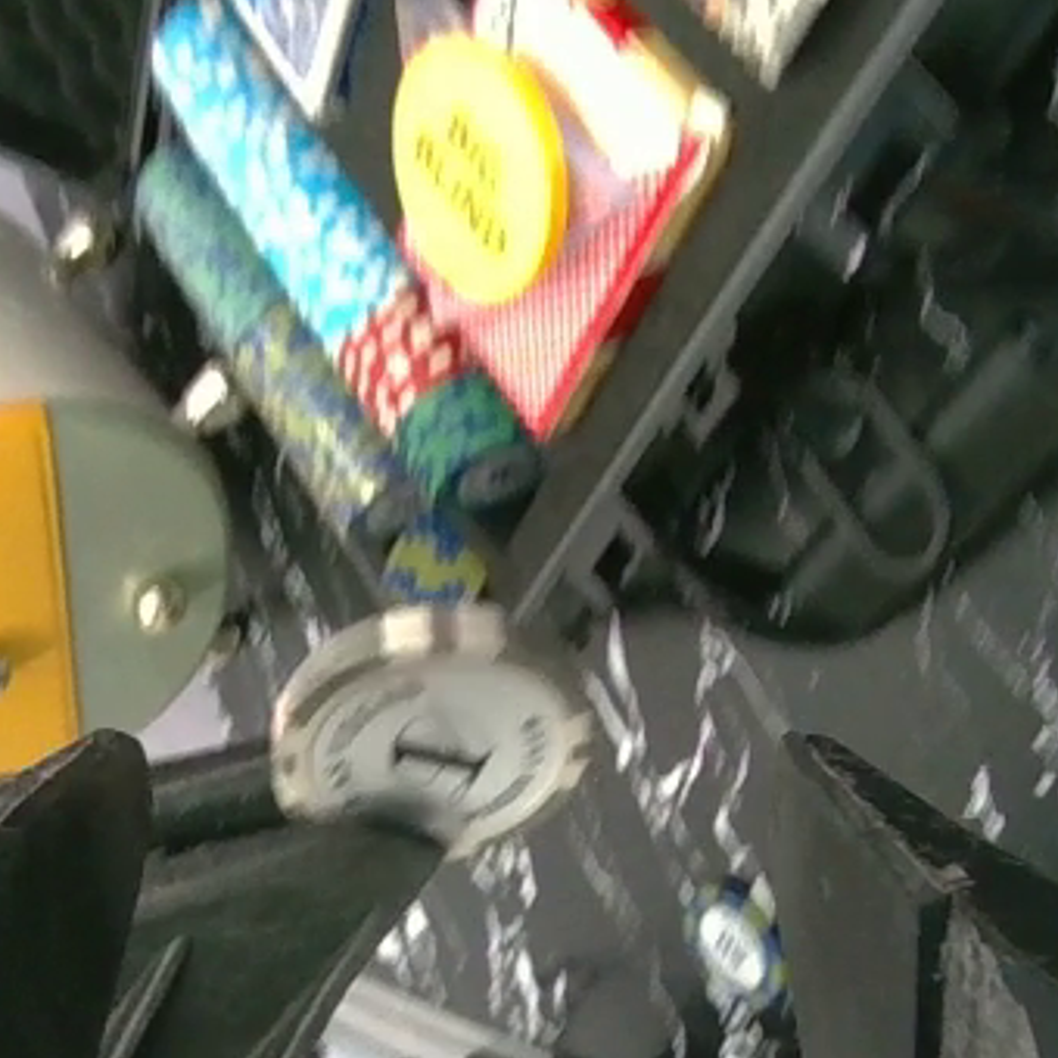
Comparing the yellow button at pixel 477,141 with the white poker chip at pixel 434,717, the object at greater depth is the yellow button.
From the image, the width of the white poker chip at pixel 434,717 is estimated at 1.6 in.
